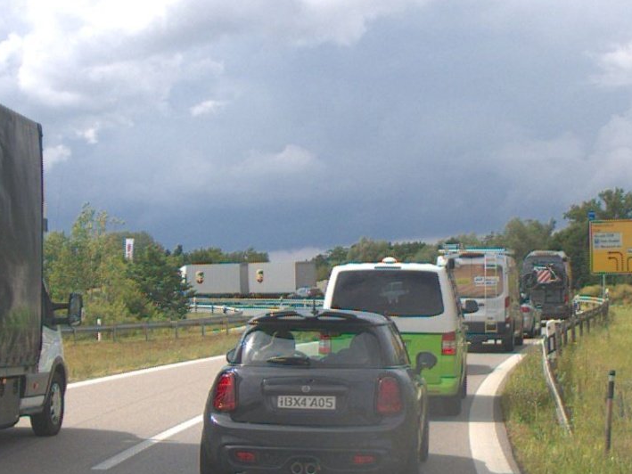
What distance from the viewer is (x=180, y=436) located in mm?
15755

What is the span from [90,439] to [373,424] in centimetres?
527

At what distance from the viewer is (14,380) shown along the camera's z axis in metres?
14.3

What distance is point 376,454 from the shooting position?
10839 millimetres

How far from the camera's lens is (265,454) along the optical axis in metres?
10.9

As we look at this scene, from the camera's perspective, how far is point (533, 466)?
43.7 ft

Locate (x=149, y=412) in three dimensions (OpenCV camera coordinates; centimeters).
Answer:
(-222, 221, 1895)

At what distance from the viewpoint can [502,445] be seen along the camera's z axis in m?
15.1

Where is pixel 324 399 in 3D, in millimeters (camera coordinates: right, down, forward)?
(60, 1182, 10961)

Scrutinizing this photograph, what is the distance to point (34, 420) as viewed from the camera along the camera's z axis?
15.3 m

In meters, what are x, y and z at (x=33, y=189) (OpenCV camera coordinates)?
(-2.95, -0.47, 14.95)

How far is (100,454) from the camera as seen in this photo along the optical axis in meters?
14.0

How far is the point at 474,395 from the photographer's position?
22.2 meters
